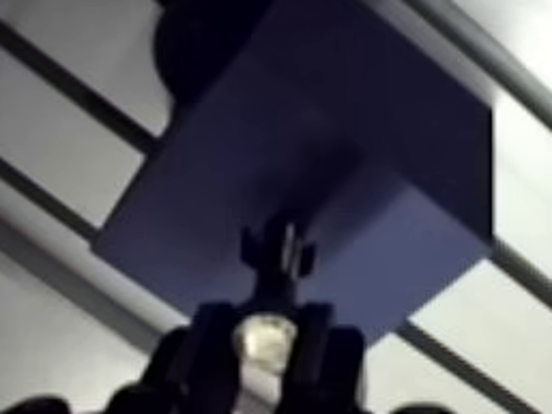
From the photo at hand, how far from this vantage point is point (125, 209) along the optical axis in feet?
0.674

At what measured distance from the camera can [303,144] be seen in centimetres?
18.5

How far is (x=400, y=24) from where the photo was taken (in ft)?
0.772

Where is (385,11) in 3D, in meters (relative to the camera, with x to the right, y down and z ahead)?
(0.031, -0.057, 0.234)

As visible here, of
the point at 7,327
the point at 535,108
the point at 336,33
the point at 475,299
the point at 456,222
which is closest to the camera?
the point at 456,222

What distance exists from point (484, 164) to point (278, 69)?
2.67 inches

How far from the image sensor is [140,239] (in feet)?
0.689

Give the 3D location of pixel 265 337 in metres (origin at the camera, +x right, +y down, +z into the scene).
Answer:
(-0.002, 0.027, 0.172)

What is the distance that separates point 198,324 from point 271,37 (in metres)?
0.068

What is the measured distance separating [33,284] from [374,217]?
176 mm

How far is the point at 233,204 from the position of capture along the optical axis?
0.649 ft

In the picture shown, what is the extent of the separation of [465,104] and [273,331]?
100 mm

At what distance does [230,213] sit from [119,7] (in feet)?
0.302

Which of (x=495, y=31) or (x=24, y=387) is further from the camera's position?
(x=24, y=387)

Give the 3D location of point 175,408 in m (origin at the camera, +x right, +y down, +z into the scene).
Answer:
(-0.017, 0.033, 0.133)

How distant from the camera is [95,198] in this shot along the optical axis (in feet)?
0.975

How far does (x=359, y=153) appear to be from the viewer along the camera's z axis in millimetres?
184

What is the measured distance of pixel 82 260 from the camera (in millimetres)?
319

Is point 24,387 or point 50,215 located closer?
point 50,215

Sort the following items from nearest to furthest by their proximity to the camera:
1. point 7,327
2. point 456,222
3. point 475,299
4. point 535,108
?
point 456,222 → point 535,108 → point 475,299 → point 7,327

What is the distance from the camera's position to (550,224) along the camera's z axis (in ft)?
0.860

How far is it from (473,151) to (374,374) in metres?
0.133

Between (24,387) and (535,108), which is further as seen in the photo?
(24,387)
